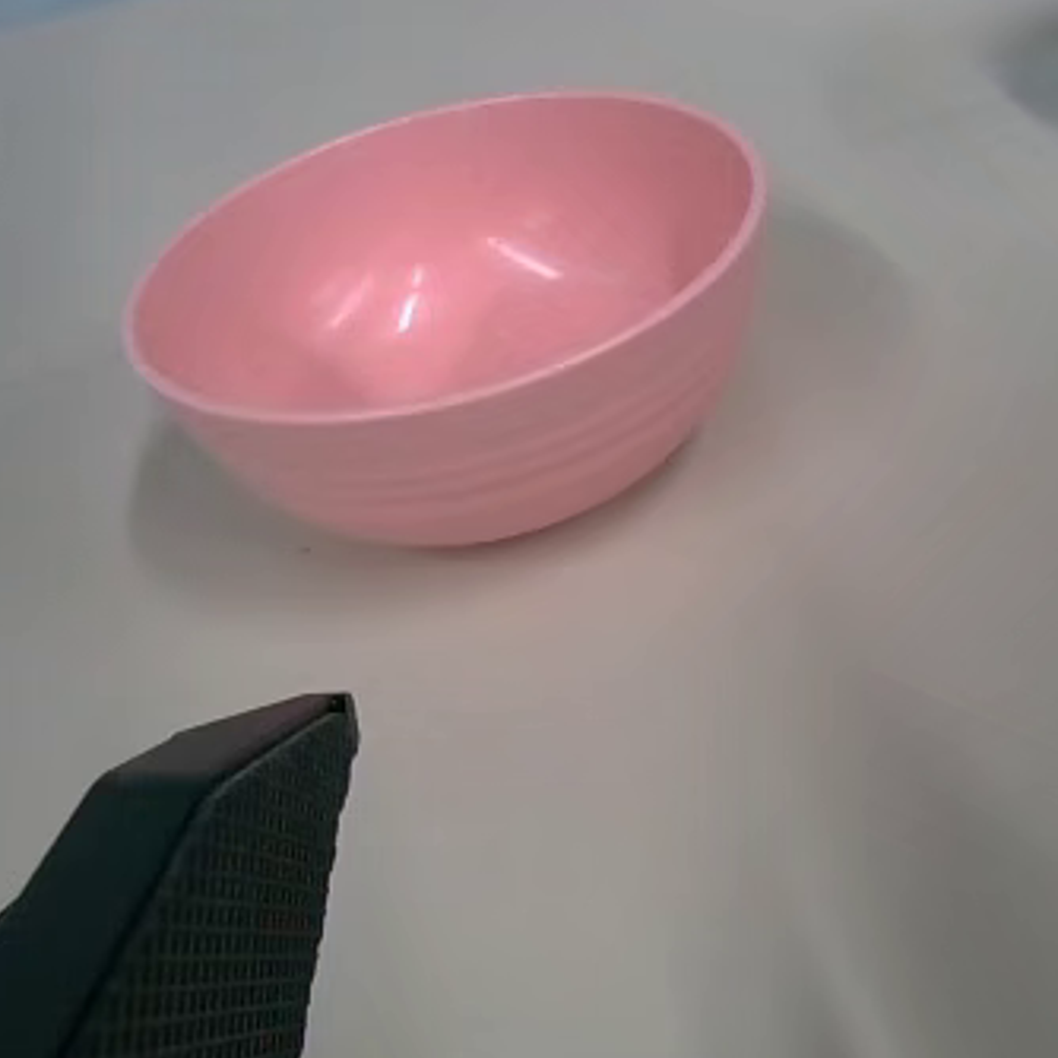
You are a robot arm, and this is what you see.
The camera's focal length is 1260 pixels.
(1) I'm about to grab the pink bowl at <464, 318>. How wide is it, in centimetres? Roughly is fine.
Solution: 12 cm.
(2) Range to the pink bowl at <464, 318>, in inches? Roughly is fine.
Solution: 12 in.
